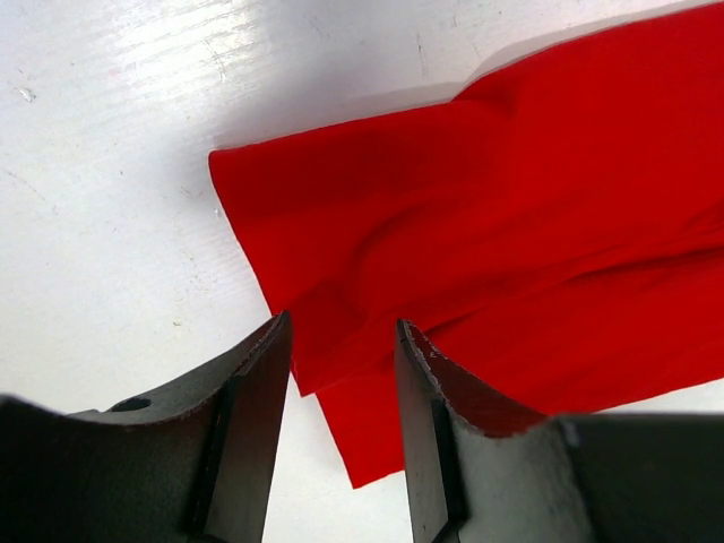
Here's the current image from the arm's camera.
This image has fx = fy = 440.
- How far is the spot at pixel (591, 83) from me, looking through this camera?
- 0.187 meters.
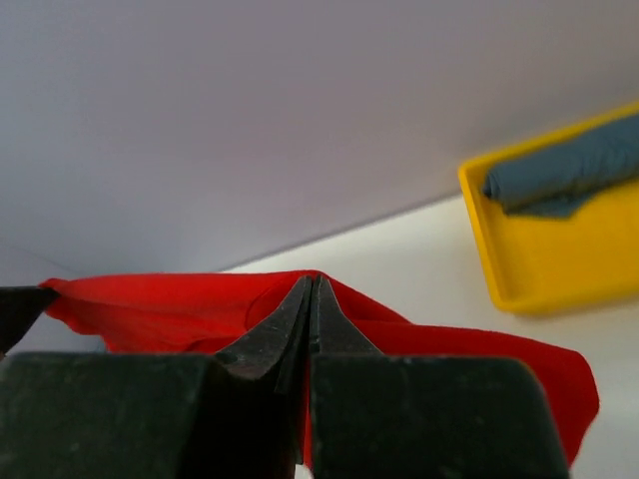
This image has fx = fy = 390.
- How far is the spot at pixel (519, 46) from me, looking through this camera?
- 0.453 meters.
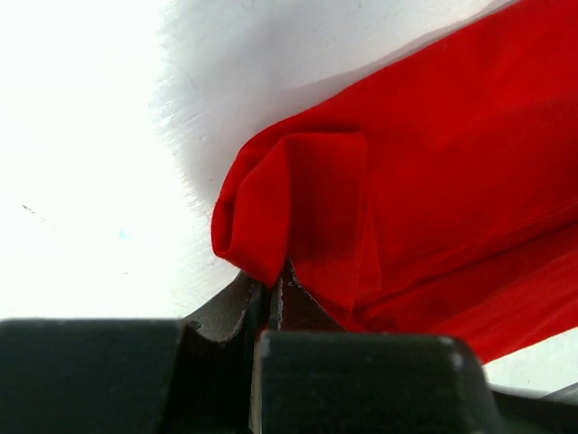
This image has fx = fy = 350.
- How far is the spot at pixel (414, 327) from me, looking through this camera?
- 0.204 meters.
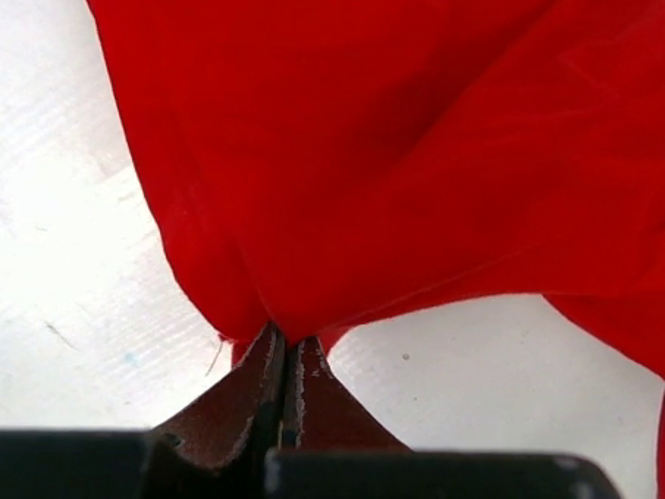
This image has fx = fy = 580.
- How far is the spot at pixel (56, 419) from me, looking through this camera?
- 0.260 meters.
